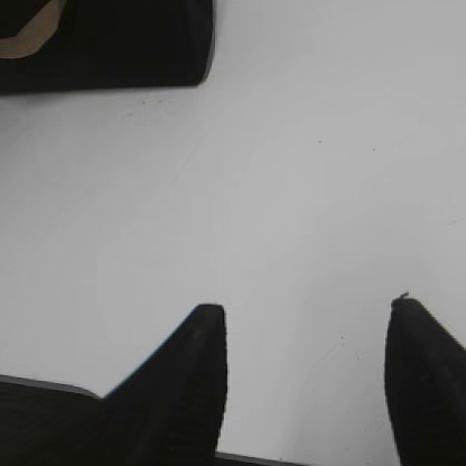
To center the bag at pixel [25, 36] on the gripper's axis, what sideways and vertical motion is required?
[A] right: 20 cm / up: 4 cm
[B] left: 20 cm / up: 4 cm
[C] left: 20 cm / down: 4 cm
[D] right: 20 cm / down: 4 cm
B
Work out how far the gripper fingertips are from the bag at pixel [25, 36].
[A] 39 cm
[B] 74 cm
A
